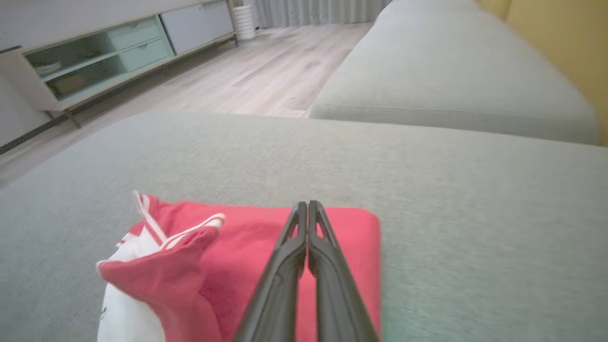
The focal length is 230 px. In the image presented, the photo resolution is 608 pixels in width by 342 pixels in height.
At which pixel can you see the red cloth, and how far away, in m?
(228,246), 0.171 m

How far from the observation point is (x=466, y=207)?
207 mm

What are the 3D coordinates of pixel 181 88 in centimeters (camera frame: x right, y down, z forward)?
(-99.3, -82.5, 187.2)

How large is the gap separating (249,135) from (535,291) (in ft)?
1.155

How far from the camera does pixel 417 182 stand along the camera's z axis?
0.236 metres

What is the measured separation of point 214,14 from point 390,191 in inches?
117.20

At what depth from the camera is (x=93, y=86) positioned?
5.292ft

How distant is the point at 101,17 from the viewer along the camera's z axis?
1.720 m

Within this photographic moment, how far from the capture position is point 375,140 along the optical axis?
30.9cm

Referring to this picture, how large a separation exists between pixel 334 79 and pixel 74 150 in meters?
0.575

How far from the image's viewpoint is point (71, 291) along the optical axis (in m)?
0.202

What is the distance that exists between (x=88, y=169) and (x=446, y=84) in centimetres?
65.8

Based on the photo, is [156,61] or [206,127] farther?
[156,61]

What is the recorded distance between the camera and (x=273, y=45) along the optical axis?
2.580 m

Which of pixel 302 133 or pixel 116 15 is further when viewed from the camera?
pixel 116 15

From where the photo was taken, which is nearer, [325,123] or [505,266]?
[505,266]

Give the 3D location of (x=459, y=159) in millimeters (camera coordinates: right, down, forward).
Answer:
(175, -35, 262)

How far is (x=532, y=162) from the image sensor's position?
24.8 centimetres
